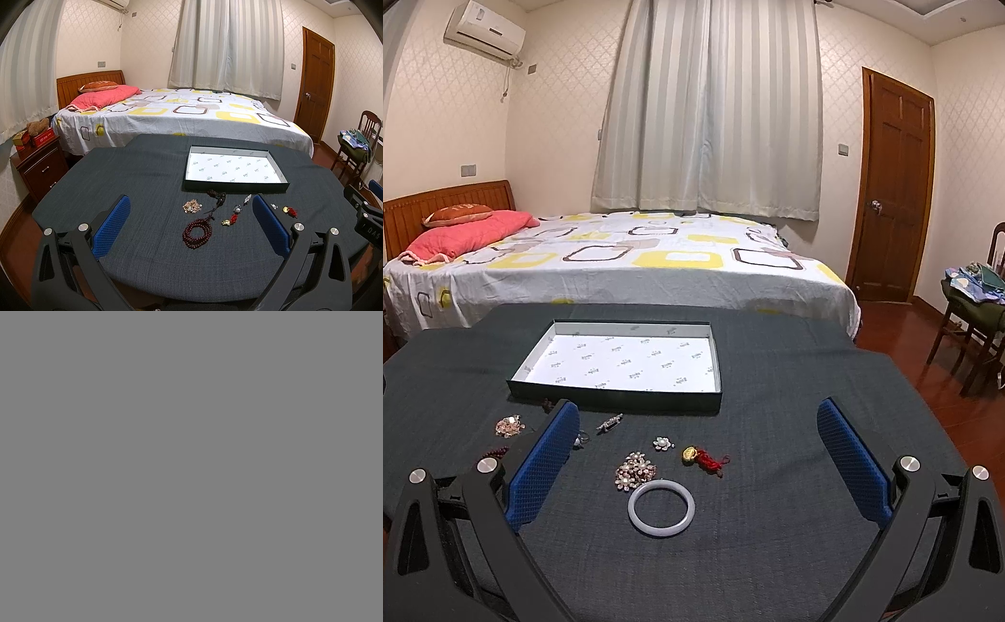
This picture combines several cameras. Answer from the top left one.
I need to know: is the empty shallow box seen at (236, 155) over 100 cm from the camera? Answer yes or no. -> No
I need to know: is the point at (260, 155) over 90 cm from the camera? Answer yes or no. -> No
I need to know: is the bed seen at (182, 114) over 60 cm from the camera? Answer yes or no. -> Yes
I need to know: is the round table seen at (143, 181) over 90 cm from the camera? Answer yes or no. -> No
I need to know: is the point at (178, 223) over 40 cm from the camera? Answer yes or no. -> No
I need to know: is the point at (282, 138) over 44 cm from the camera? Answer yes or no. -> Yes
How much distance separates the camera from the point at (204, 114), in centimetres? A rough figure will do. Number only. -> 84
